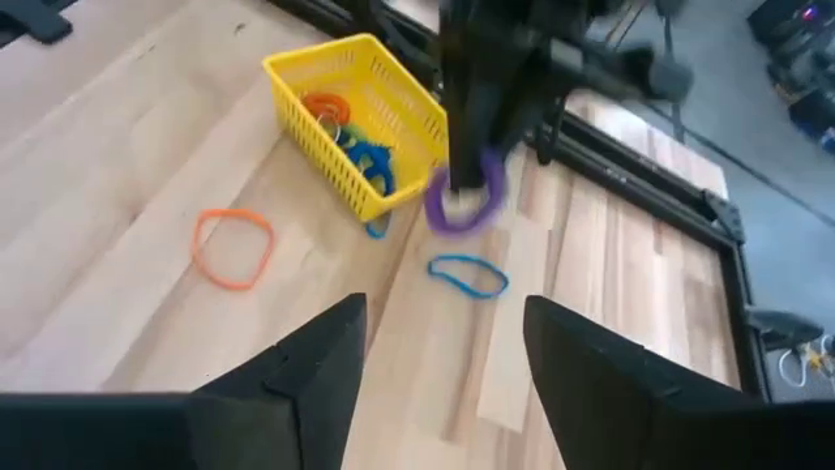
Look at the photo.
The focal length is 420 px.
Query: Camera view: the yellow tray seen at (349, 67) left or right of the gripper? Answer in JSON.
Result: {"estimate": "left"}
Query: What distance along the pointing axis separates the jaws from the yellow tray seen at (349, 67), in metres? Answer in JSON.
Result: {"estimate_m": 0.334}
